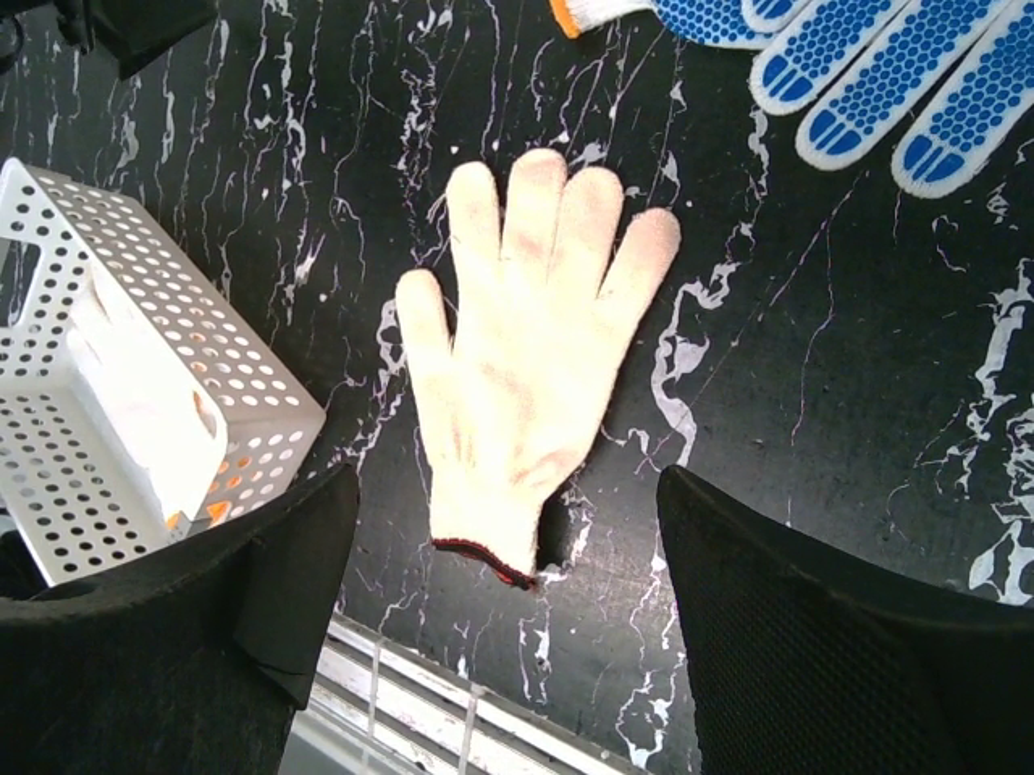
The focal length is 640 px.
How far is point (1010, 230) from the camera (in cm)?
22.7
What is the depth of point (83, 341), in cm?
50.6
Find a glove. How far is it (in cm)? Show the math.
Position in the image: (511, 394)
Edges: (430, 514), (577, 175)
Size in the image = sqrt((577 - 430)**2 + (514 - 175)**2) = 369 px
Physical size ~ 19.5 cm
Depth = focal length * physical size / size in the image = 640 * 19.5 / 369 = 33.8 cm
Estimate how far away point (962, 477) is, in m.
0.237
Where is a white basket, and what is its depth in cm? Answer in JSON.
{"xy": [155, 423], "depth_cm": 46.2}
